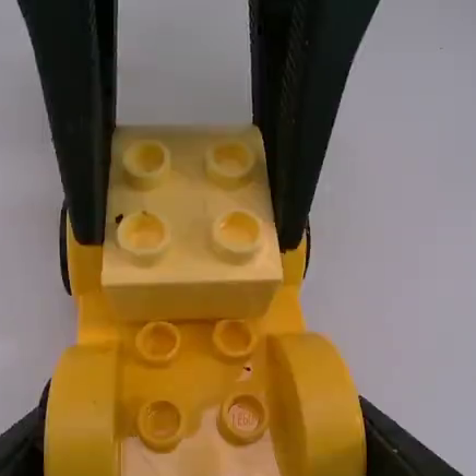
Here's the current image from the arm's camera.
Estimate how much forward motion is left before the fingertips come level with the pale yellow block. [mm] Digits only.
8
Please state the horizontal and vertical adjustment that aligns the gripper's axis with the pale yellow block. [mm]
left: 2, up: 48
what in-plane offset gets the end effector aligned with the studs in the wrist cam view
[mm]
left: 9, up: 22
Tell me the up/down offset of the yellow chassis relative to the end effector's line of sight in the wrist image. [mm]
up: 17
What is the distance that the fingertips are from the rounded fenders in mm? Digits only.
33
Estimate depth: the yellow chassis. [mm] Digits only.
82
